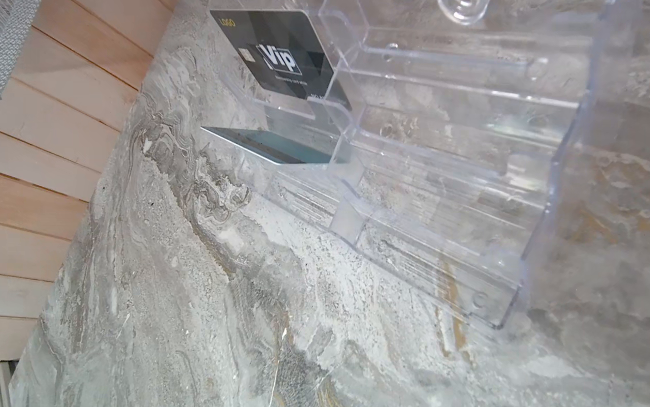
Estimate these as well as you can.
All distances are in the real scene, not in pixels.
The Euclidean distance from pixel [25, 64] to pixel [615, 59] measures 62.3 centimeters.
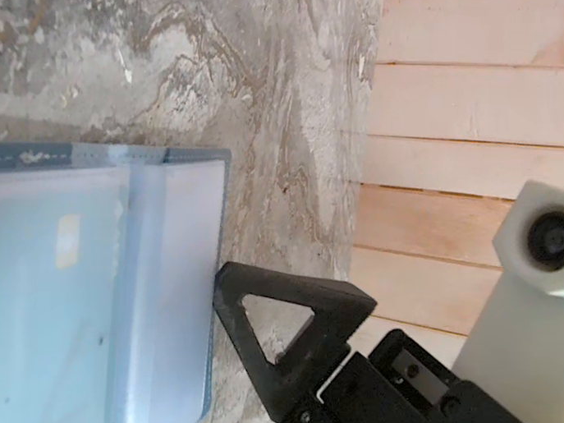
The Euclidean distance from pixel [512, 93] to pixel [163, 291] measures 50.4 centimeters.
